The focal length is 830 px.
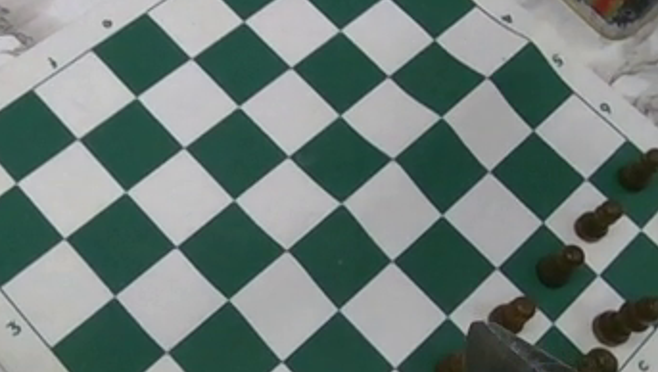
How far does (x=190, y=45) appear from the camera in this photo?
43.7cm

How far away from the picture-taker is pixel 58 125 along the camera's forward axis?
40.3 cm

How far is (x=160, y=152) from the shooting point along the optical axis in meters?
0.41

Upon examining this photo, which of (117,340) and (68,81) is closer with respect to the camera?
(117,340)

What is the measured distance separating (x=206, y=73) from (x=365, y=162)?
0.308 feet

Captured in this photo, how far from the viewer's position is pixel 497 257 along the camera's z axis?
415 millimetres

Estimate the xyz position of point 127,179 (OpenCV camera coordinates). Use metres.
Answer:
(-0.098, -0.003, 0.398)

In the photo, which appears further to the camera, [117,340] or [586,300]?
[586,300]

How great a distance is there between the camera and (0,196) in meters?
0.38

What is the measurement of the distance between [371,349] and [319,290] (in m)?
0.04

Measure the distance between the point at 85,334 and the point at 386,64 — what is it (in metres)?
0.21

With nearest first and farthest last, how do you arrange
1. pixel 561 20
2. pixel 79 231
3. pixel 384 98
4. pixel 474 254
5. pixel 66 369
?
pixel 66 369 → pixel 79 231 → pixel 474 254 → pixel 384 98 → pixel 561 20

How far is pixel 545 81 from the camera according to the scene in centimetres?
46.6

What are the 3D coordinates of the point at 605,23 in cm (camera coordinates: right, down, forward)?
(15.3, -9.0, 48.4)

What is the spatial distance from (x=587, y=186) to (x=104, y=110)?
25.1 centimetres

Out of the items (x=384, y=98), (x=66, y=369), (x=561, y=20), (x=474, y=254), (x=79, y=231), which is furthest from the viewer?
(x=561, y=20)

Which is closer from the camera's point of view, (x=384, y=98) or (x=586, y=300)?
(x=586, y=300)

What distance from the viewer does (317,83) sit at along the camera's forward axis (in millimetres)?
440

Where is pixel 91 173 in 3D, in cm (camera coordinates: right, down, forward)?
(-11.6, -0.6, 39.6)

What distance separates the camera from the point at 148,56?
429mm

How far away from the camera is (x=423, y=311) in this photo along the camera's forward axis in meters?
0.40

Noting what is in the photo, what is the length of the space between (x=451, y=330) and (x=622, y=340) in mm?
83

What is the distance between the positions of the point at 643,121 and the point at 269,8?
0.21 metres
